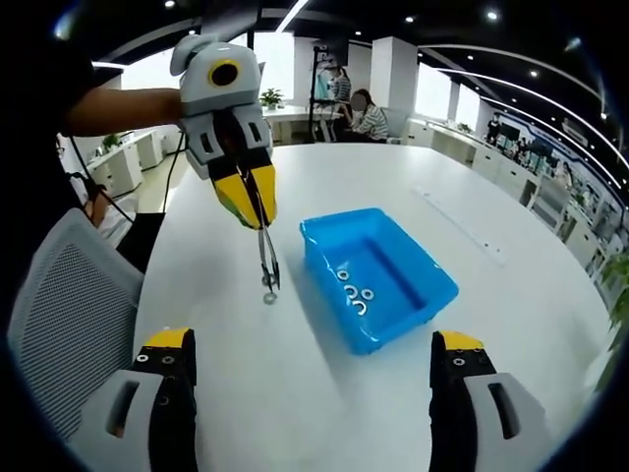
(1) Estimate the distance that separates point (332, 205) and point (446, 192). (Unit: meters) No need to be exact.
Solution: Close to 0.36 m.
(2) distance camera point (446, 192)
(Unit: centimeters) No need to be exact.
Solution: That's 49 cm.
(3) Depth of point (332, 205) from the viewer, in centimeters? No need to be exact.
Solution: Around 39 cm.
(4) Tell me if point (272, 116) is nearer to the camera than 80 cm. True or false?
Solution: false
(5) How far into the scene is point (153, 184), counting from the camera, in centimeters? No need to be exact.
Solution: Approximately 226 cm.
